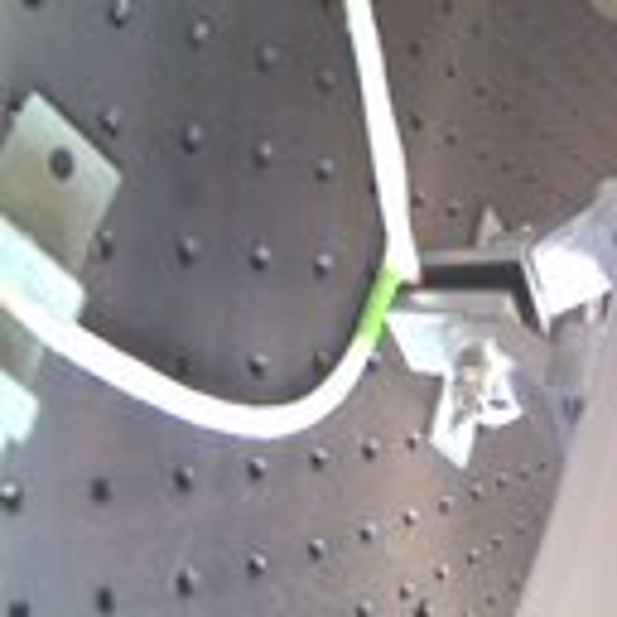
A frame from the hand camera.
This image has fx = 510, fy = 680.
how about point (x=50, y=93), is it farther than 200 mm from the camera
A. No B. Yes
A
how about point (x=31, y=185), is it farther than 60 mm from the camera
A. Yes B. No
A
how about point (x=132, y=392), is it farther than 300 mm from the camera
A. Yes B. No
B
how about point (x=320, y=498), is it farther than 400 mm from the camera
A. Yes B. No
B
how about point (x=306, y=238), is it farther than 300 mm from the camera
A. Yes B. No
B
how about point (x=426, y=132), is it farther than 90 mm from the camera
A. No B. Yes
B
